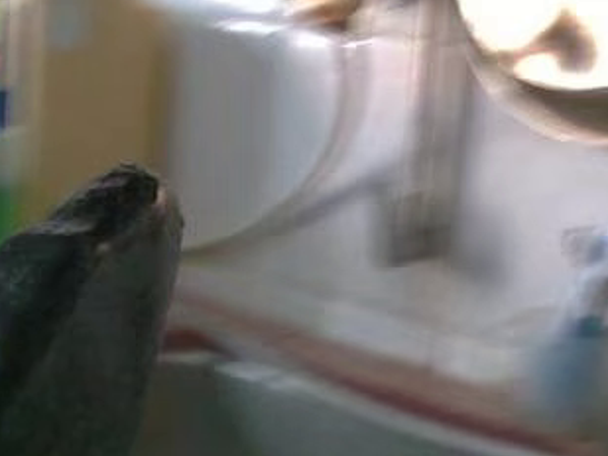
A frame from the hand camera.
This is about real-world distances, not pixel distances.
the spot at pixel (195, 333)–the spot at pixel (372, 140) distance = 22 cm
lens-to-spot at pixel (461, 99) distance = 62 cm
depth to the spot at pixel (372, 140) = 67 cm
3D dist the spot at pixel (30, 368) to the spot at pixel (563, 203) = 57 cm
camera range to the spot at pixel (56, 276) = 7 cm
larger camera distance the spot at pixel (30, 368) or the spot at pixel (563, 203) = the spot at pixel (563, 203)
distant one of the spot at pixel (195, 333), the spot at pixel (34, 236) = the spot at pixel (195, 333)
